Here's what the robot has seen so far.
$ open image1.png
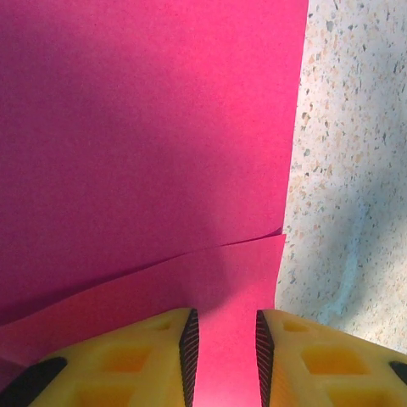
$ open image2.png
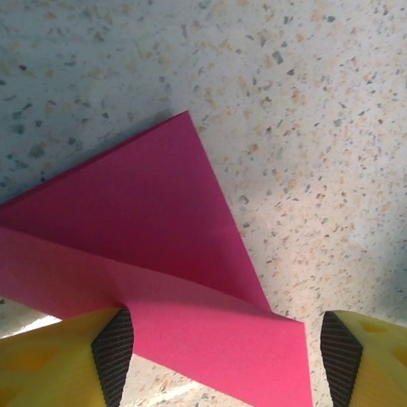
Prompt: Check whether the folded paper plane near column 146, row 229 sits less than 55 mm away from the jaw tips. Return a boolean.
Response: true

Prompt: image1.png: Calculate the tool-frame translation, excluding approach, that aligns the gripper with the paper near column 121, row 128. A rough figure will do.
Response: left: 22 mm and up: 56 mm

